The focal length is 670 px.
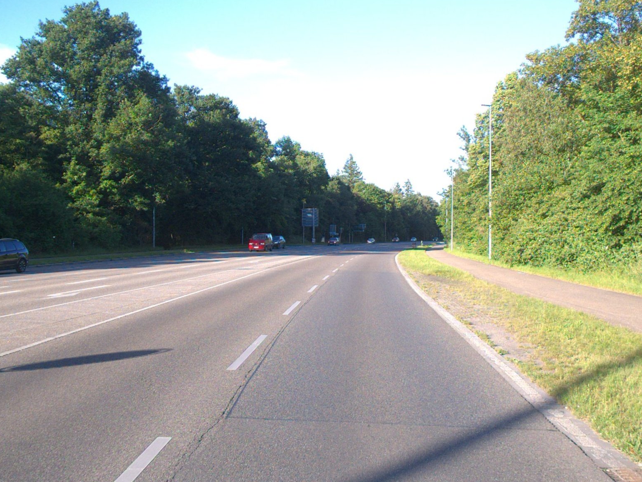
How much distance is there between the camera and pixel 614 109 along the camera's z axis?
28172mm

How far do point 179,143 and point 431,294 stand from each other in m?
48.6

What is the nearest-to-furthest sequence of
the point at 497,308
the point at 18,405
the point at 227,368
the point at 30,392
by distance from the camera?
the point at 18,405, the point at 30,392, the point at 227,368, the point at 497,308

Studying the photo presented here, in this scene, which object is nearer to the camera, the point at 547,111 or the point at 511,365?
the point at 511,365

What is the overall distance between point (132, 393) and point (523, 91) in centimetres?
3956

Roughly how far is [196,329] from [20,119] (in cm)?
5569

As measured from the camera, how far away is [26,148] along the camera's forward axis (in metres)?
58.6

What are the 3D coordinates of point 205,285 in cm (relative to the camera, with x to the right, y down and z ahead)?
(-383, 139, 2225)

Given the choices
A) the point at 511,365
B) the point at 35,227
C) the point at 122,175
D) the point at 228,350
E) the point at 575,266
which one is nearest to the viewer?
the point at 511,365

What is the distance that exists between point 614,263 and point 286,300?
13.3 meters

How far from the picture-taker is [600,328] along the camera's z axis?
12264mm

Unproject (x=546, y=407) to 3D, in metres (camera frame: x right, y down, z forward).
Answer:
(2.24, 1.57, 6.63)

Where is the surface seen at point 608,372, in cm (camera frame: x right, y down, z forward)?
(338, 147, 787)

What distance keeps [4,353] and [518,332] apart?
8.26 meters

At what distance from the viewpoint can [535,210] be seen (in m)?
36.0

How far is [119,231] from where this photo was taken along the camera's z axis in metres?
62.7

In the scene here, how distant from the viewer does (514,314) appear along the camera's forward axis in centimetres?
1486

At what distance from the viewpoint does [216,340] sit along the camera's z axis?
34.3 ft

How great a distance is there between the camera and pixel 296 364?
338 inches

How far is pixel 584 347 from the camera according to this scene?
32.8 ft

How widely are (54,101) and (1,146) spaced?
241 inches

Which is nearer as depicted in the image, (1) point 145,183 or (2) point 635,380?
(2) point 635,380

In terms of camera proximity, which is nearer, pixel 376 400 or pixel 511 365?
pixel 376 400
